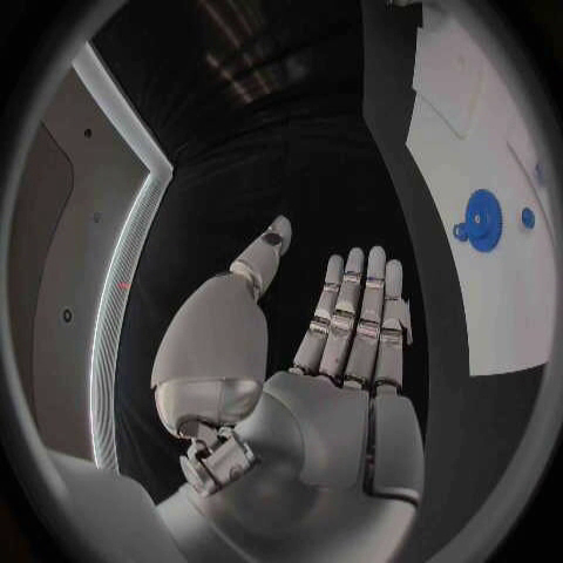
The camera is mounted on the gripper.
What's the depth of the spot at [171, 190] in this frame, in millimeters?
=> 1282 mm
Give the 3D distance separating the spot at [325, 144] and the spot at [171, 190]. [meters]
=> 1.441 m
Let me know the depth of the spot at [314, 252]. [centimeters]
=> 62.4 cm
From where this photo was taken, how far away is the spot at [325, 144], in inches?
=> 30.1 in
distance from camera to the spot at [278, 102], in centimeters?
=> 91.2 cm
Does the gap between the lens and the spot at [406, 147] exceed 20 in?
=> no
